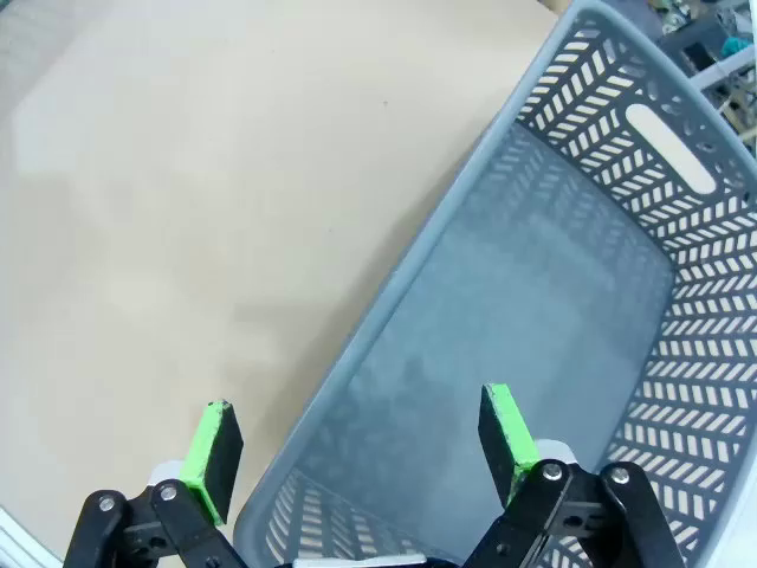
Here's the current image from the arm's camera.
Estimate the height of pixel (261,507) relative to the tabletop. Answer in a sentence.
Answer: Relative to the tabletop, the height of pixel (261,507) is 12.5 centimeters.
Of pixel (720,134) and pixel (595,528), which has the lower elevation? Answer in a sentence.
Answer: Of pixel (720,134) and pixel (595,528), pixel (720,134) is lower.
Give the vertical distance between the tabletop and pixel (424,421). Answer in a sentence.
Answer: Relative to the tabletop, the height of pixel (424,421) is 0.0 centimeters.
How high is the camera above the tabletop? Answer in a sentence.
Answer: The lens's height over the tabletop is 25.1 centimeters.
